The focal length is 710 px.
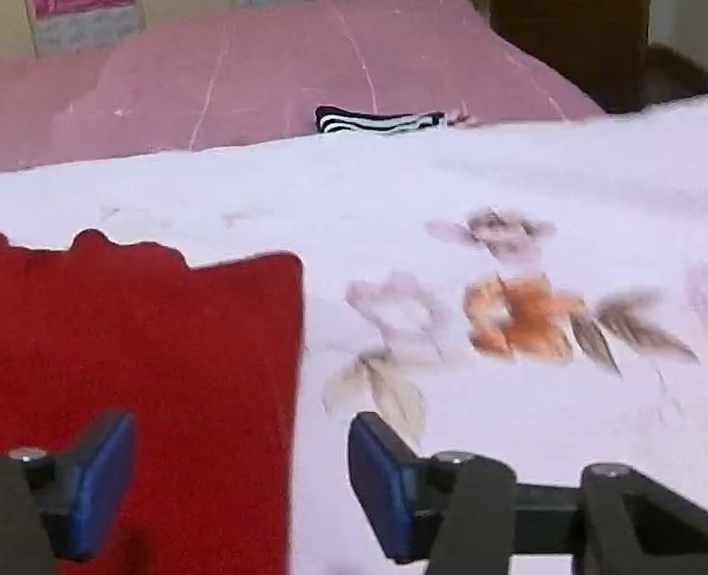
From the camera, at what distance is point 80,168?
0.43 m

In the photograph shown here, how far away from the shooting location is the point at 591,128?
0.45m

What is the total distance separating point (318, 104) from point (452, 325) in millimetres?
935

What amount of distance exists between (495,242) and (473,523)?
0.871 ft

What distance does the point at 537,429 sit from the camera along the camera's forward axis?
0.775 feet

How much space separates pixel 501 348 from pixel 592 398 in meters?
0.04

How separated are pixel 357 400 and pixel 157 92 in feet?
3.72

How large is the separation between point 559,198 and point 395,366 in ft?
0.52

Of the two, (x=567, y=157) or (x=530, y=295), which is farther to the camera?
(x=567, y=157)

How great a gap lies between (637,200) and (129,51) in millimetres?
1538

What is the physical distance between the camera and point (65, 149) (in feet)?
3.67

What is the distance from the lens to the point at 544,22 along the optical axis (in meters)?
2.98

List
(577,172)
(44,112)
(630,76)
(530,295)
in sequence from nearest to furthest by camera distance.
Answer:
(530,295)
(577,172)
(44,112)
(630,76)

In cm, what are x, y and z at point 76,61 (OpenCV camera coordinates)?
(-76.4, -63.6, 180.4)

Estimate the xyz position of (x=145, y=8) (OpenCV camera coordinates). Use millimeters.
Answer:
(-725, -1001, 2314)

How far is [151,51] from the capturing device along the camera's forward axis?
1.56 m

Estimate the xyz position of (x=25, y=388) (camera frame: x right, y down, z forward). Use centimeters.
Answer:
(-11.2, 3.6, 22.3)

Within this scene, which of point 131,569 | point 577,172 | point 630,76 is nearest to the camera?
point 131,569

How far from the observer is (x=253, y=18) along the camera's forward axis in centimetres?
172.7

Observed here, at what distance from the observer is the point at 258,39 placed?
5.089ft

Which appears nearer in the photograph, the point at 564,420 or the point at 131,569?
the point at 131,569

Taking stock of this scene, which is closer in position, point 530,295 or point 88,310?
point 88,310

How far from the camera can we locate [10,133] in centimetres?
134.8
